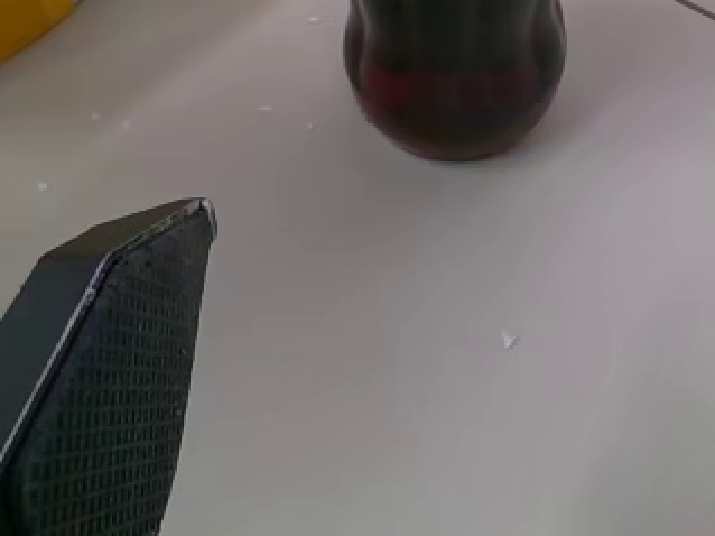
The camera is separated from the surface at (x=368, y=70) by 21 centimetres.
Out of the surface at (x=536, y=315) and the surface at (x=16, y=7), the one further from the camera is the surface at (x=16, y=7).
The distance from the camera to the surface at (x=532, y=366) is 20 centimetres.
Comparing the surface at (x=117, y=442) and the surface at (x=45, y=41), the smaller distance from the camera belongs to the surface at (x=117, y=442).
